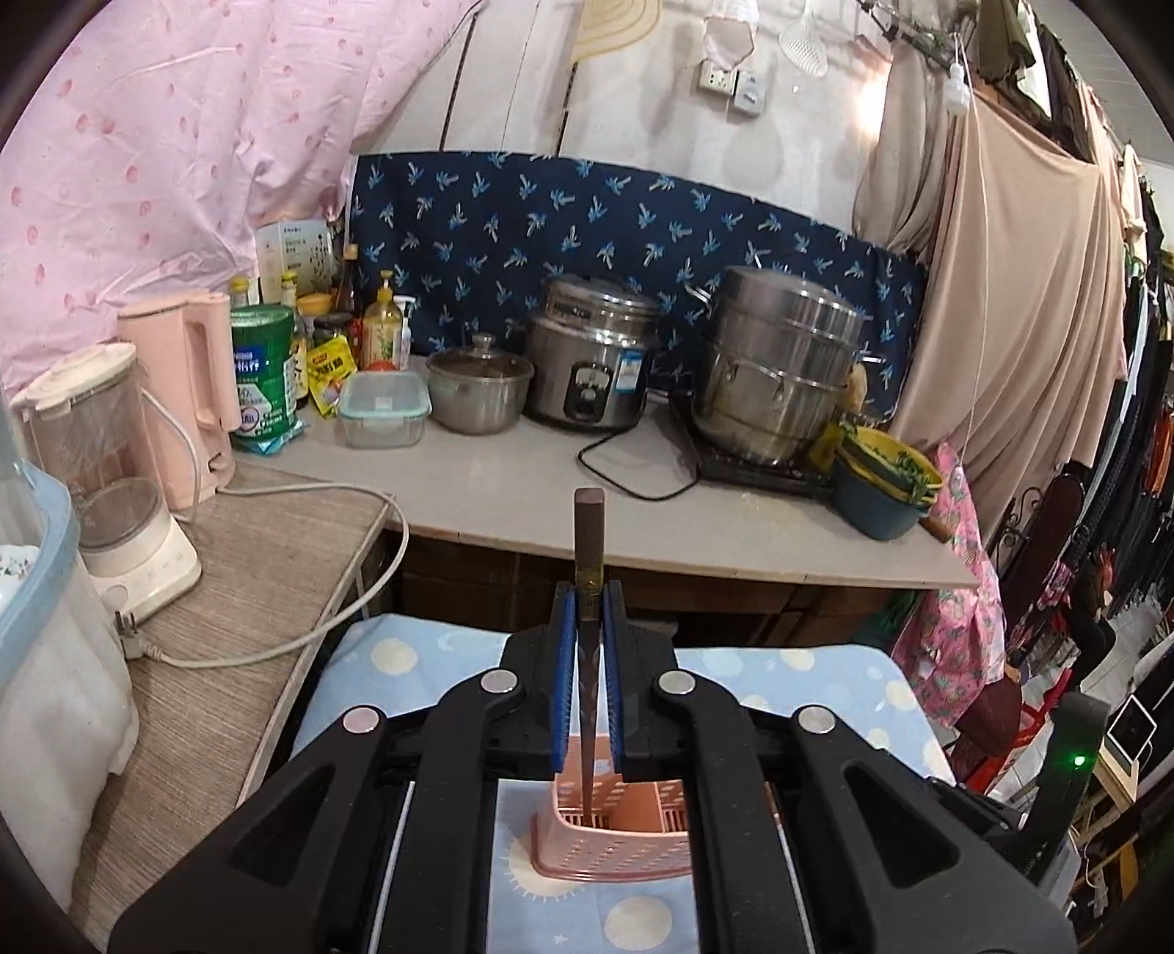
If the small lidded pot at x=476, y=390 marks the destination, how far should the pink utensil holder at x=624, y=837 travel left/right, up/down and forward/back as the camera sees it?
=> 0.197 m to the left; 0.322 m up; 0.523 m forward
Given that the small lidded pot at x=476, y=390 won't move, must the steamer pot at x=778, y=368 go left or right to reach it?
=> left
Picture-wise, does getting the rice cooker to the pink utensil holder at x=624, y=837 require moving it down or up?
=> down
